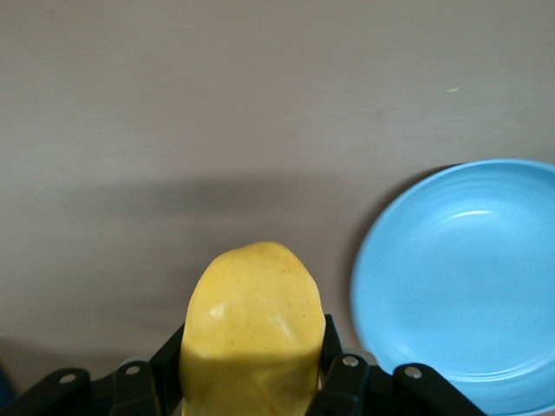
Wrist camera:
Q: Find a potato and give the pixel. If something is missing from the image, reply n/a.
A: 253,334
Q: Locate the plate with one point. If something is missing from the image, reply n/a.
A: 460,276
